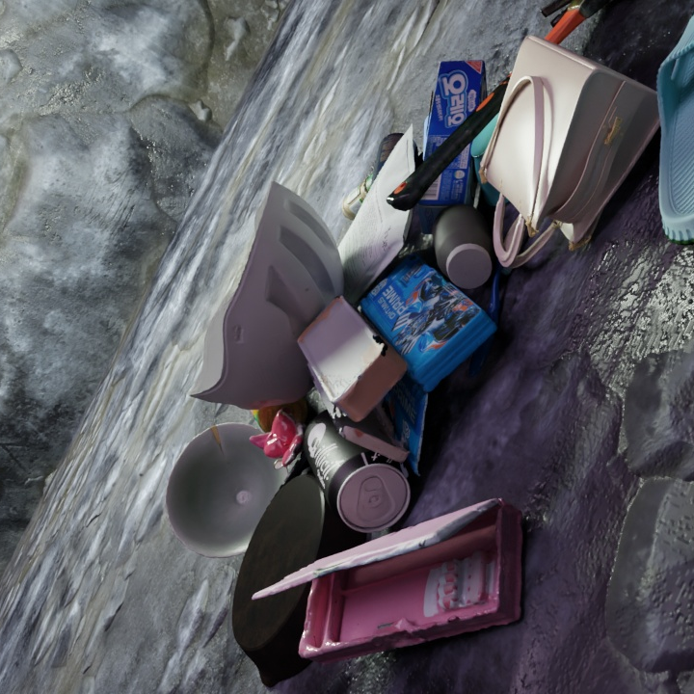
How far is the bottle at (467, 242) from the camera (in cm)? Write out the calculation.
Edge pixels: (464, 204), (464, 290)
Real span ≈ 8.7 cm
Span in pixels = 290 - 204 = 86 px
Focal length ≈ 880 px
Depth = focal length * real span / span in pixels = 880 * 8.7 / 86 = 89.0 cm
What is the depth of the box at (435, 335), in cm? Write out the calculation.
Edge pixels: (384, 277), (461, 363)
Real span ≈ 11.9 cm
Span in pixels = sqrt((461 - 384)^2 + (363 - 277)^2) = 115 px
Depth = focal length * real span / span in pixels = 880 * 11.9 / 115 = 91.1 cm
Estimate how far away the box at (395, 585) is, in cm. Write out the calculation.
Edge pixels: (256, 601), (518, 511)
Real span ≈ 22.1 cm
Span in pixels = sqrt((518 - 256)^2 + (601 - 511)^2) = 277 px
Depth = focal length * real span / span in pixels = 880 * 22.1 / 277 = 70.2 cm
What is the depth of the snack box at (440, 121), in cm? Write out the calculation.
Edge pixels: (460, 60), (430, 232)
Real span ≈ 20.1 cm
Span in pixels = sqrt((460 - 430)^2 + (232 - 60)^2) = 175 px
Depth = focal length * real span / span in pixels = 880 * 20.1 / 175 = 101.1 cm
